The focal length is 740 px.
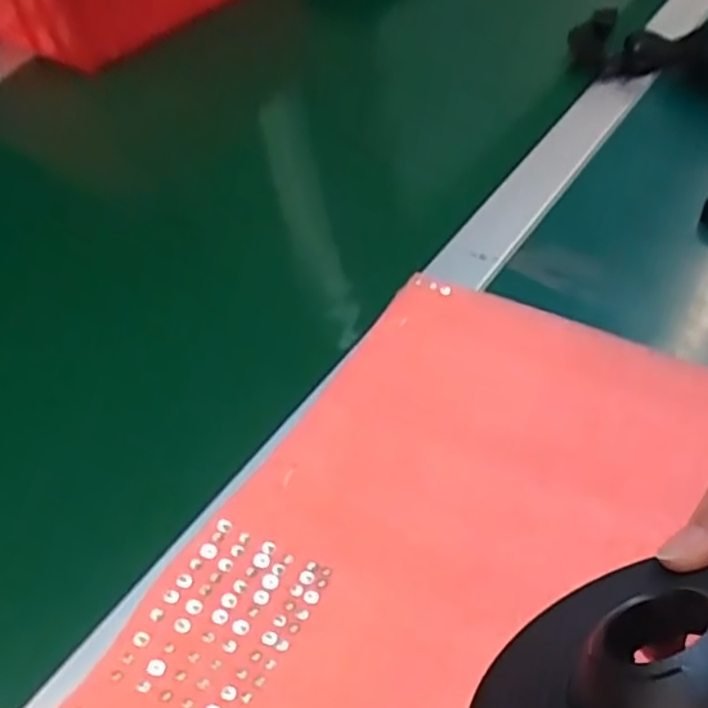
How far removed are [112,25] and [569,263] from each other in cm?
43.9

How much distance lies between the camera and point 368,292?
148.5cm

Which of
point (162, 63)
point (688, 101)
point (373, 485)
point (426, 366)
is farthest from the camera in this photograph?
point (162, 63)

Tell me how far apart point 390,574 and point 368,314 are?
117.8cm

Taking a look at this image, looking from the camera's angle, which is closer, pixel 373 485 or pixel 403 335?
pixel 373 485

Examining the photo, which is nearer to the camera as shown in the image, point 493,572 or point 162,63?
point 493,572

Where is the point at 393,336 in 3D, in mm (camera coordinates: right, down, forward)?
(25, -6, 430)

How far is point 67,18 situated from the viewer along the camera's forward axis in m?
0.719

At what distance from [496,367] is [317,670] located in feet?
0.616

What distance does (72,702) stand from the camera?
0.296 m

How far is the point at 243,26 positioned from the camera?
0.938 metres

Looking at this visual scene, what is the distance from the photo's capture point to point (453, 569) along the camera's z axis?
0.323 metres

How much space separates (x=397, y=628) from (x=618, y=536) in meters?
0.110

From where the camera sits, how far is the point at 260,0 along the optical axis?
92.1cm

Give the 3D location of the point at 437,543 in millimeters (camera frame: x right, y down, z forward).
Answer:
(38, 89, 335)

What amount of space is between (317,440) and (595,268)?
219 millimetres

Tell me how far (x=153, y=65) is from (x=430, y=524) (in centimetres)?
65.4

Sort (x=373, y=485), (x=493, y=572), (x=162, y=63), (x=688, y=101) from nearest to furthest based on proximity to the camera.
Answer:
(x=493, y=572) < (x=373, y=485) < (x=688, y=101) < (x=162, y=63)

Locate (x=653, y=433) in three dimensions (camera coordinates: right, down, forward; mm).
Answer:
(151, 39, 356)

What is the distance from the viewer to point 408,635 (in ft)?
0.985

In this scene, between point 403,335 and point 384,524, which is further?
point 403,335

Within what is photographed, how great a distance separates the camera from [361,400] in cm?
39.6

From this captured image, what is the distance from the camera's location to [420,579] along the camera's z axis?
32.0 centimetres
